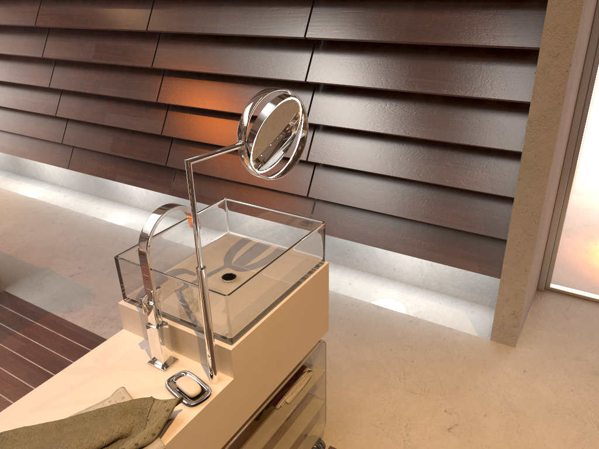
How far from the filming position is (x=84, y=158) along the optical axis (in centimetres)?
357

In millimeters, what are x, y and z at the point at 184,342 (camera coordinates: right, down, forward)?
(-260, 266, 1172)

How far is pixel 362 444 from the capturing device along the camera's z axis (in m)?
1.70

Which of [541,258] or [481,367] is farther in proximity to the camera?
[541,258]

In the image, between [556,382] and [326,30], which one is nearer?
[556,382]

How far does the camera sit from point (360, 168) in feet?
7.83

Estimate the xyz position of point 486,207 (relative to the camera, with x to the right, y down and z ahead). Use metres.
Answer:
(0.79, -0.07, 2.20)

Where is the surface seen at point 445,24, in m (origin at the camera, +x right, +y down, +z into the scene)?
(0.56, -0.76, 1.98)

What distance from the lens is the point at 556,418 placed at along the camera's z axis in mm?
1787

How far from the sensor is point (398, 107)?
2237mm

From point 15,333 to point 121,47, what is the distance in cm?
166

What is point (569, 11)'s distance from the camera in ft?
5.20

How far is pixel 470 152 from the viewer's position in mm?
2163

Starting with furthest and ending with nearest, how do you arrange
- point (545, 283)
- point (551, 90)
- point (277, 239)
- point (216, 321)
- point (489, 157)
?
point (545, 283) → point (489, 157) → point (551, 90) → point (277, 239) → point (216, 321)

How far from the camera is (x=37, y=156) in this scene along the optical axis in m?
3.81

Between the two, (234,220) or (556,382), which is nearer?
(234,220)

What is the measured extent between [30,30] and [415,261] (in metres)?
2.88

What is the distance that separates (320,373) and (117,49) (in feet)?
7.61

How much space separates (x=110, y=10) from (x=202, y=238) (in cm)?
206

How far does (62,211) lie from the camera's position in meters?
3.48

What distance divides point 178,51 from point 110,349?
1.97m

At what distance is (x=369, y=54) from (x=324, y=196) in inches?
27.7

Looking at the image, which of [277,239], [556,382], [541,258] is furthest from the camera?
[541,258]
